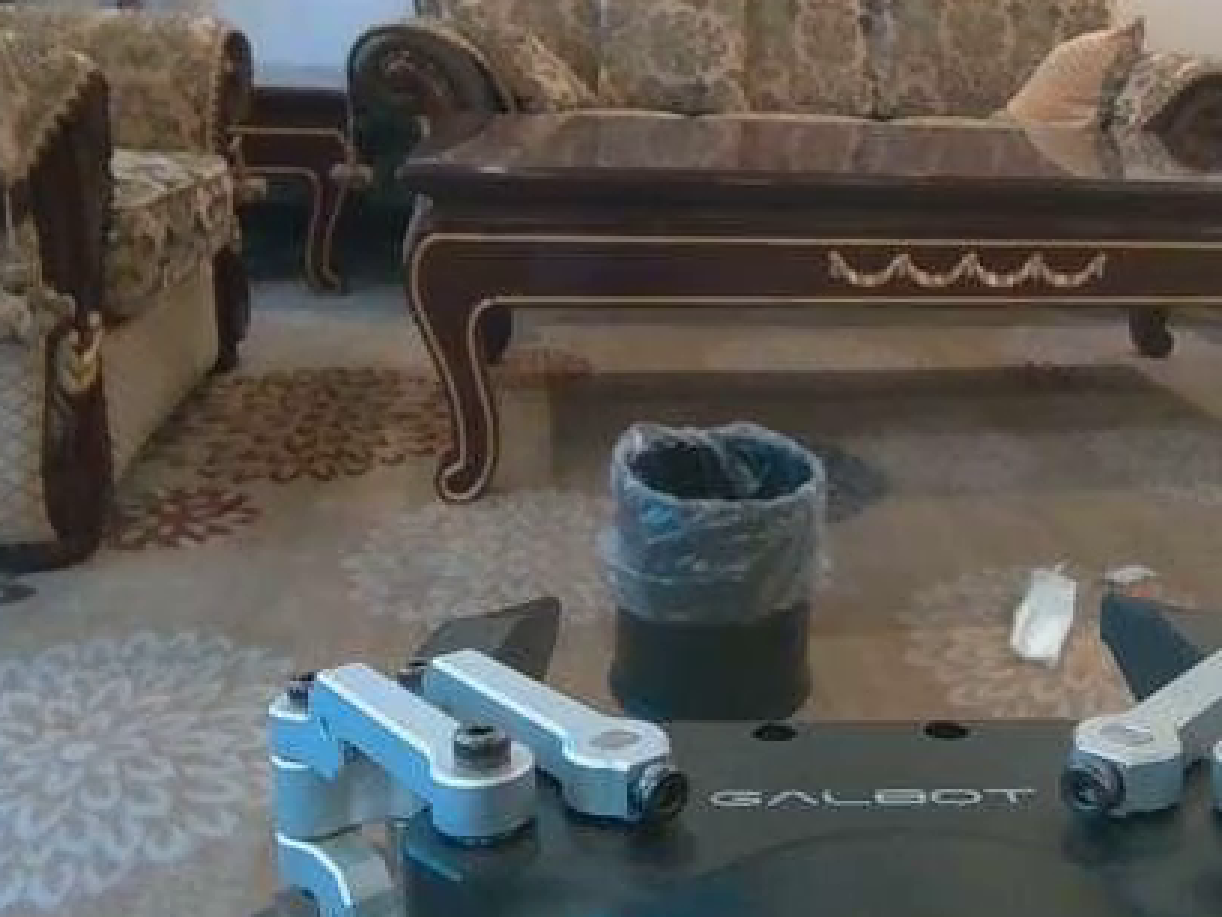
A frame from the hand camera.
Width-wise, the crinkled liner comes in at 217 mm.
